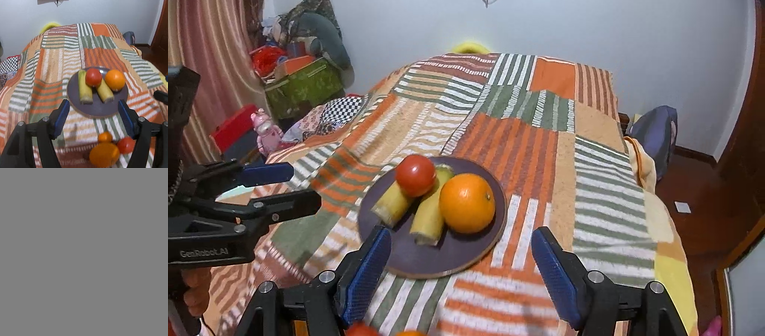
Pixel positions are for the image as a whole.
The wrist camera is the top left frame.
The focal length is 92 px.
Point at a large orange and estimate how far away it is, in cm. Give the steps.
Pixel: (115, 79)
Edge pixels: (108, 71), (122, 88)
Apparent span = sqrt((122 - 108)^2 + (88 - 71)^2) = 22 px
Real span: about 6.7 cm
Depth = focal length * real span / apparent span = 92 * 6.7 / 22 = 28.0 cm
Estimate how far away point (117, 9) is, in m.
1.13
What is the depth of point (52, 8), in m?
0.84
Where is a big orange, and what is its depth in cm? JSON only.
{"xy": [104, 155], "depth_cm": 12.5}
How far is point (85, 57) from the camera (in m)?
0.40
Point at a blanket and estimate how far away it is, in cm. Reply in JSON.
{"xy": [58, 64], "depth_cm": 37.3}
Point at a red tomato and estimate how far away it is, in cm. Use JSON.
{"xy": [93, 77], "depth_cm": 24.5}
